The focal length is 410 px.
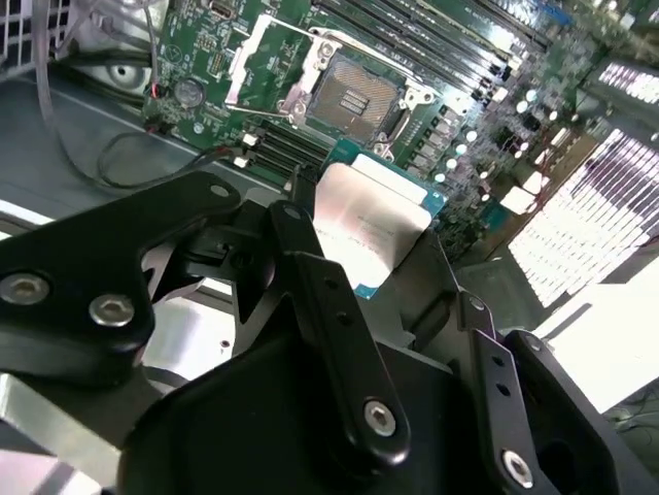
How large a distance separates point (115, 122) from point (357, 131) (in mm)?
180

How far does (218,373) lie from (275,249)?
4.0cm

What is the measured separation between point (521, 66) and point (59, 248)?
1.035ft

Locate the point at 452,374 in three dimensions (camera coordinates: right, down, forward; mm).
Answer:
(29, 31, 96)

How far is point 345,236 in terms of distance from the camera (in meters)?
0.15

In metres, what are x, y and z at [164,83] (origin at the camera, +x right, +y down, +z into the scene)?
(-0.121, -0.119, 0.300)

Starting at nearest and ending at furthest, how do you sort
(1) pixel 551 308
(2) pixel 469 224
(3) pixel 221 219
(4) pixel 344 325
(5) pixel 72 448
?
1. (5) pixel 72 448
2. (4) pixel 344 325
3. (3) pixel 221 219
4. (1) pixel 551 308
5. (2) pixel 469 224

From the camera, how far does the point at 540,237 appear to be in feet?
1.00

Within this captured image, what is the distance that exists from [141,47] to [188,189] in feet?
0.84

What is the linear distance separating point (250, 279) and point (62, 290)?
5.7 cm

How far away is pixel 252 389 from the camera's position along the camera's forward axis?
0.07 meters

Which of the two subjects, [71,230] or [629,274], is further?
[629,274]

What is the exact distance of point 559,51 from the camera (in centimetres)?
28.5

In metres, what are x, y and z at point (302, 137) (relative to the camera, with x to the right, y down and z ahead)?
(-0.020, -0.084, 0.321)

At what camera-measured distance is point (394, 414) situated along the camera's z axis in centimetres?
6.6

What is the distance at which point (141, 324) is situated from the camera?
0.06m

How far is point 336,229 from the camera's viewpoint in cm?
14.8

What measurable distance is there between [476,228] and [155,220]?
0.33 m

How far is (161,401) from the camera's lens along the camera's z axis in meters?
0.06

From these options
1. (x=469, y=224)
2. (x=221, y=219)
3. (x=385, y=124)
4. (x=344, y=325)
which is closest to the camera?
(x=344, y=325)

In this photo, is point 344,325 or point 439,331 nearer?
point 344,325

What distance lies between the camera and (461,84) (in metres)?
0.30

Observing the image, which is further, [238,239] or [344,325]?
[238,239]
